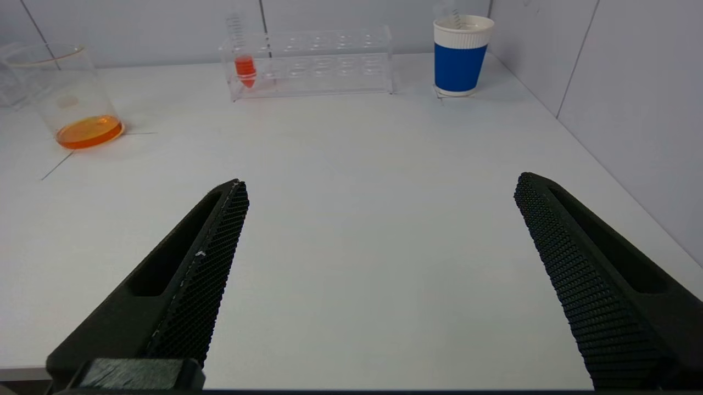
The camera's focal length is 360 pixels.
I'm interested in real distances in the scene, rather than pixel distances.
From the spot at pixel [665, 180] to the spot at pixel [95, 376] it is 38.4 centimetres.
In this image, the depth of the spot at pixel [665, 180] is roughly 29.3 centimetres.
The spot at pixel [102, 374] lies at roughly 6.0 centimetres from the camera.
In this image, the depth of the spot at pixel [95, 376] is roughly 6.0 centimetres.
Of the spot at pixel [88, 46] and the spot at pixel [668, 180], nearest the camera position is the spot at pixel [668, 180].
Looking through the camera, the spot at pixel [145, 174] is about 38.7 centimetres away.
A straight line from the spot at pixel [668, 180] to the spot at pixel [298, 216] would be 31.1 centimetres long.
